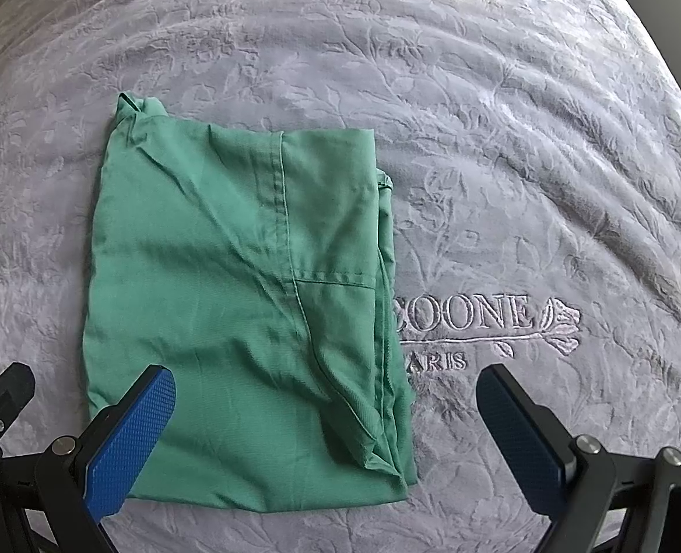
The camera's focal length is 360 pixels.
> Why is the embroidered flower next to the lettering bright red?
It isn't red; it's pale, whitish grey.
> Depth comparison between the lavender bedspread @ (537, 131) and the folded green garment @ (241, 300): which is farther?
The lavender bedspread is the more distant one.
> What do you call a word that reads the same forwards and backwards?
A palindrome.
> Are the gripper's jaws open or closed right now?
They are open.
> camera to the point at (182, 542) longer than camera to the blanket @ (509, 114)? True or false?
false
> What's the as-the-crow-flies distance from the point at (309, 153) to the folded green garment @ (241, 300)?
Roughly 12.3cm in a straight line.
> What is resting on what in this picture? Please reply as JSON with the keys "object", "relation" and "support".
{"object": "folded cloth", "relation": "on", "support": "embossed bedding"}
